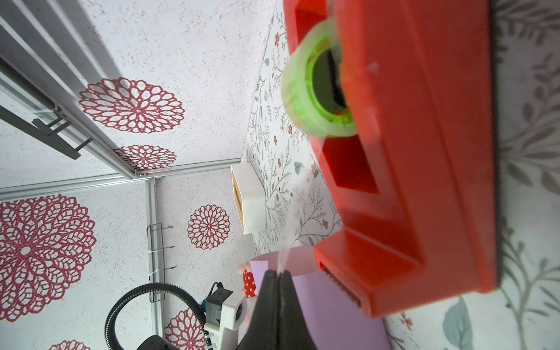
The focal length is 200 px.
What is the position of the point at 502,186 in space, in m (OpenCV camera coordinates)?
(0.097, 0.006, 0.084)

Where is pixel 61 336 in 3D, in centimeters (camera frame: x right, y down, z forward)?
(-68.5, 48.8, 62.1)

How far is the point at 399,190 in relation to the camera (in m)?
0.072

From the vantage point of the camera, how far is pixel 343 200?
10.8 centimetres

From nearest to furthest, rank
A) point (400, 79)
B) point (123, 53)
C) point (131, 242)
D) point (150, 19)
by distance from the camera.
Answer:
point (400, 79)
point (150, 19)
point (123, 53)
point (131, 242)

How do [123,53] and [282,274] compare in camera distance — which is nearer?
[282,274]

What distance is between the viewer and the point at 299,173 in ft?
0.920

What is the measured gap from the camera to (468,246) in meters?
0.081

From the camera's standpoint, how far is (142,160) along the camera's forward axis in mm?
717

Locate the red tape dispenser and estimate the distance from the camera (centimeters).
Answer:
(424, 151), 7.2 centimeters

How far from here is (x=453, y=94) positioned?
0.072m

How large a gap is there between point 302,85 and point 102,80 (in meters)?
0.494

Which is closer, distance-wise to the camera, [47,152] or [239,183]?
[239,183]

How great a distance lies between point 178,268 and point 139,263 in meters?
0.134

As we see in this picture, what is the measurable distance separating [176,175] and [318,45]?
899 millimetres

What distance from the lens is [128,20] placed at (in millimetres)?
307

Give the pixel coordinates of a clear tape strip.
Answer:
[290,236]

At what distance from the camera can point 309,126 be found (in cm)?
8.5

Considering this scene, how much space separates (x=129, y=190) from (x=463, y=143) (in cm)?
96.9
